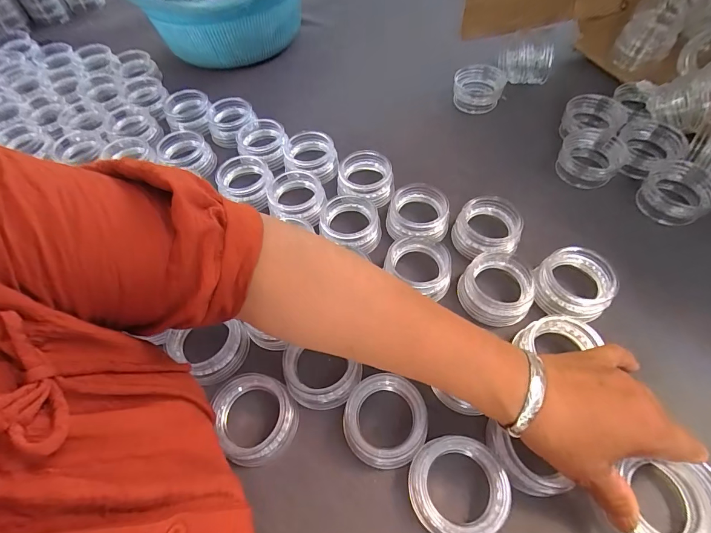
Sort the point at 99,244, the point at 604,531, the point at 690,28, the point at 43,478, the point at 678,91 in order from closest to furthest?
the point at 43,478 → the point at 99,244 → the point at 604,531 → the point at 678,91 → the point at 690,28

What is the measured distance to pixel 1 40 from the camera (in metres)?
0.618

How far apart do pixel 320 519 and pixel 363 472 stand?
4.4 centimetres

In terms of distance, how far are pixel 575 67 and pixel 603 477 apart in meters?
0.615

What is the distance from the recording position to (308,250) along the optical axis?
0.231m

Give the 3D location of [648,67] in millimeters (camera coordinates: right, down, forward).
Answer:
(429, -291, 529)

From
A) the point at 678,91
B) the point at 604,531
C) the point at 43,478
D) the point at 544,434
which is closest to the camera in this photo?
the point at 43,478

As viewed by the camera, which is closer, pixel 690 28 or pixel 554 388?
pixel 554 388

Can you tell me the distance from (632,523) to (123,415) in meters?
0.311

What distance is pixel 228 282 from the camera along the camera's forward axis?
0.224 metres

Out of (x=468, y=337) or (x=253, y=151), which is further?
(x=253, y=151)

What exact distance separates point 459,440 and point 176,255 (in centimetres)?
23.0

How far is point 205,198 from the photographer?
21.5 cm

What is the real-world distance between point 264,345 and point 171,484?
15.0 cm

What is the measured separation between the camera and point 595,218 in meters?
0.458

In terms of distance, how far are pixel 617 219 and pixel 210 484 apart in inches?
20.06

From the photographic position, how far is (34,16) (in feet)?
2.338

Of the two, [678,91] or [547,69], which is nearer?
[678,91]

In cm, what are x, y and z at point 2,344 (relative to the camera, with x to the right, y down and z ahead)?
(-15.2, 3.4, 15.6)

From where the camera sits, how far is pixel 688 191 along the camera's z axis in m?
0.406

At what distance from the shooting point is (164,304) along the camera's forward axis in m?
0.207

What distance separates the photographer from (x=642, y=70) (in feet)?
1.746

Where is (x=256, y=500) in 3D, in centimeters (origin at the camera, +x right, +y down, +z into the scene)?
(-7.5, 17.8, 27.5)
